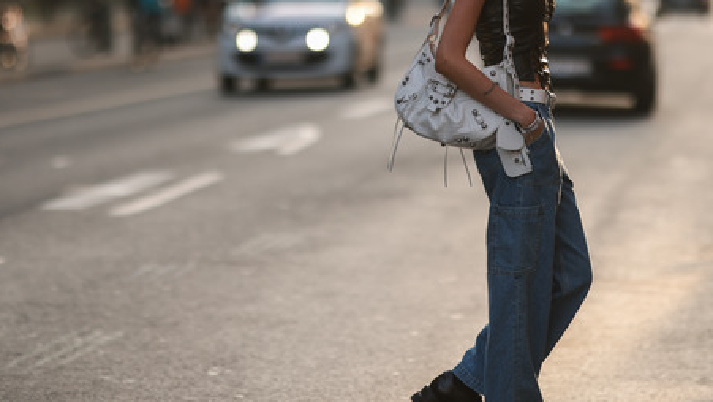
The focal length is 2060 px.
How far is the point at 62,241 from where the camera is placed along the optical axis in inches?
429

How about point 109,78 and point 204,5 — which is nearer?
point 109,78

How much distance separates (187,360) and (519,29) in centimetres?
248

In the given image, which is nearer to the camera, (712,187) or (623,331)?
(623,331)

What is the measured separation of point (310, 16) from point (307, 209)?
13.5m

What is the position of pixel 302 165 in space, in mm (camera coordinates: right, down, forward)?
(-406, -269, 15527)

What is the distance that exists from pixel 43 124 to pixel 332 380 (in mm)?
13517

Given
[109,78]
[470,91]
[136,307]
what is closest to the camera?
[470,91]

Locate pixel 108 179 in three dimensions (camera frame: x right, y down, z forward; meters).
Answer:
(-1.74, -0.15, 14.40)

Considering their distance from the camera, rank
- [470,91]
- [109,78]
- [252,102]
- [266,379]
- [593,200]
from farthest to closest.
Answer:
[109,78] → [252,102] → [593,200] → [266,379] → [470,91]

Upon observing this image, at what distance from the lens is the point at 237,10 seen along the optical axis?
26.3 metres

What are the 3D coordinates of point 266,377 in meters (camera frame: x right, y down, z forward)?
(-0.31, 0.61, 7.16)

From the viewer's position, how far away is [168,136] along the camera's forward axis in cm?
1853

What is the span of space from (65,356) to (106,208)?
16.6ft

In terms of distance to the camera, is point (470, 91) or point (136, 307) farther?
point (136, 307)

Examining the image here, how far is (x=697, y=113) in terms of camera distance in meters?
22.0

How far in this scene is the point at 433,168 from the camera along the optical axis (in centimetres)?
1538

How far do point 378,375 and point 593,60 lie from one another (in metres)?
14.4

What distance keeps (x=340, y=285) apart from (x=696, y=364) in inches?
91.8

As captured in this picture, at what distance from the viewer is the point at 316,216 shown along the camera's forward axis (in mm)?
12160

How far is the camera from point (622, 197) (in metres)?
13.3

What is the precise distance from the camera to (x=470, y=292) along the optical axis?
9211 millimetres

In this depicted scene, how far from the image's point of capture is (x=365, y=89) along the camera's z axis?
26678 mm
